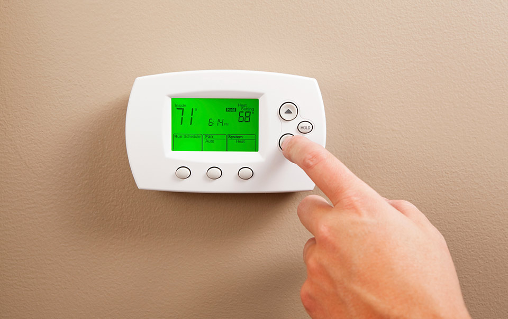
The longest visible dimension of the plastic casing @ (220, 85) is 5.8 inches.
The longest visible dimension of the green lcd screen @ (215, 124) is 2.5 inches.
